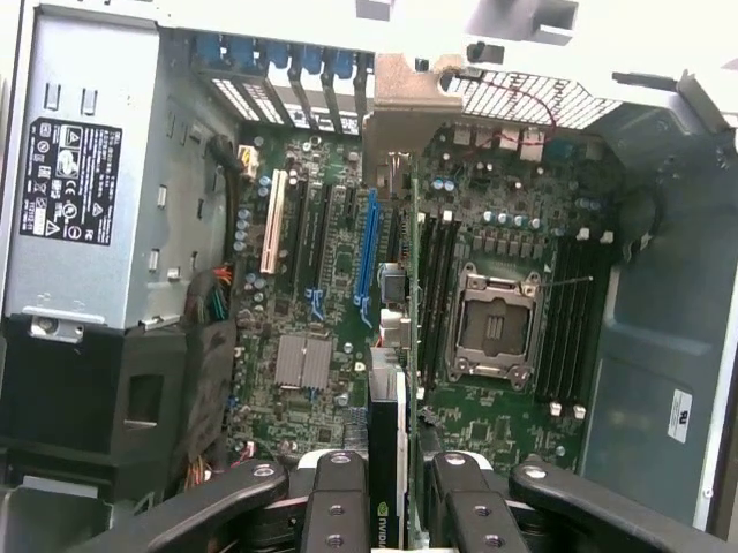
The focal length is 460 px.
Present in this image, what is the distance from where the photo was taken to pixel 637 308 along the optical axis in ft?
1.130

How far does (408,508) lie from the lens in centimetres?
12.2

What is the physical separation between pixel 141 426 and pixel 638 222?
377 millimetres

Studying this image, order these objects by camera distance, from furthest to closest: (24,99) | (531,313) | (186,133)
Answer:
(531,313) → (186,133) → (24,99)

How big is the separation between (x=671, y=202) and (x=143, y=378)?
36.4 cm

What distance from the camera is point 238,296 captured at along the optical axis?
37.9 cm

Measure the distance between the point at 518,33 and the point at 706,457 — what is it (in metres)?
0.353

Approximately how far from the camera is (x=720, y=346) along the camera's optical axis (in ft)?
0.827

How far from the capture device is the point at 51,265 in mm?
245

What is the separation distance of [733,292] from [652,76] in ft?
0.413

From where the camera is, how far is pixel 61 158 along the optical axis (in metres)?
0.243

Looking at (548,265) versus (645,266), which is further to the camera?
(548,265)

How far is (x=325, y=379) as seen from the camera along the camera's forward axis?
1.269ft

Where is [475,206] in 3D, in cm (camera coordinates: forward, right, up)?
(38.5, 9.1, 6.4)

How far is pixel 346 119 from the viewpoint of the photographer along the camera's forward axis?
1.128 ft

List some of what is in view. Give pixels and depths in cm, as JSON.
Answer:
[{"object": "cpu socket", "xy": [495, 323], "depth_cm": 38.6}, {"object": "motherboard", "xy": [311, 289], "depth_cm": 38.0}, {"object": "gpu", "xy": [385, 437], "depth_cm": 12.2}, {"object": "power supply", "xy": [87, 196], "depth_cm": 24.3}]

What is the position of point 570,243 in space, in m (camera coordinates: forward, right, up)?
(0.382, 0.171, 0.032)

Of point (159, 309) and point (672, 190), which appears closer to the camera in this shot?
point (159, 309)
